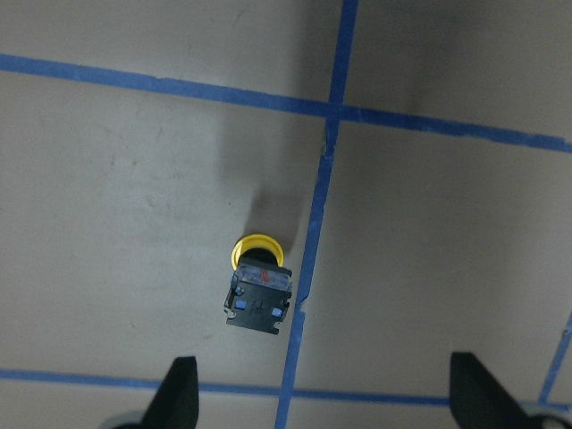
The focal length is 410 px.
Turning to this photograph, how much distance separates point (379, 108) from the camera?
0.289m

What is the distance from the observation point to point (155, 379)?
0.344m

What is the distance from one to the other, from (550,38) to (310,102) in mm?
171

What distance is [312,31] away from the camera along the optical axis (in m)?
0.270

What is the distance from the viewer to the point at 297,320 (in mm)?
338

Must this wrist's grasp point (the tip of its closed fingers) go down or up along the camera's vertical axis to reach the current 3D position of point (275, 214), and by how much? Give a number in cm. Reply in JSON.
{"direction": "up", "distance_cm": 5.9}

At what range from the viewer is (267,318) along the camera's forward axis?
248mm

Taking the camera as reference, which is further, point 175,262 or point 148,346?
point 148,346

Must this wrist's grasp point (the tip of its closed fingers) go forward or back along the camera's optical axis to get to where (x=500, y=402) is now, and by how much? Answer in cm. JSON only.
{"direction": "back", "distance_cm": 4.8}

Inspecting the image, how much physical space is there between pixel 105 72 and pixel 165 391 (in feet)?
0.724

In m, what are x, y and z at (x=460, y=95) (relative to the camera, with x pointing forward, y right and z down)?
(0.291, 0.121, -0.085)

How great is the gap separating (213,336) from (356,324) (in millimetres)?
118

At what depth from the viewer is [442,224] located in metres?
0.322

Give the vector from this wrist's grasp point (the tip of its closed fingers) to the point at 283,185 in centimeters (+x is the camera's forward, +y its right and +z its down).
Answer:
(14.1, -1.6, -8.0)

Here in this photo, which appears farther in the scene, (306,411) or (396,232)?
(306,411)

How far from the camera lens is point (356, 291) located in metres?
0.334

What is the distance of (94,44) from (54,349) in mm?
232

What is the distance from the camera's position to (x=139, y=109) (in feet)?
0.906

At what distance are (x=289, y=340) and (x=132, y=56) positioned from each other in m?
0.242

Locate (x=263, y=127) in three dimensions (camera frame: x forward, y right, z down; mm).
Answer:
(287, -17, -62)

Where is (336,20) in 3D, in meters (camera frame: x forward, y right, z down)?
(0.269, 0.031, -0.128)

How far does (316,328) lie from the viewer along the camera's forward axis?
34.2 centimetres

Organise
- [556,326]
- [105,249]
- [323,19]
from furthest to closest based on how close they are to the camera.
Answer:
[556,326] → [105,249] → [323,19]

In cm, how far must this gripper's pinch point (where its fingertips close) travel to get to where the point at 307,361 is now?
20.2

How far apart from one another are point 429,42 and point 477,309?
0.218m

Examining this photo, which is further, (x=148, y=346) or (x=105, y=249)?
(x=148, y=346)

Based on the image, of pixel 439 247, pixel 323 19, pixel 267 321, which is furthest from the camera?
pixel 439 247
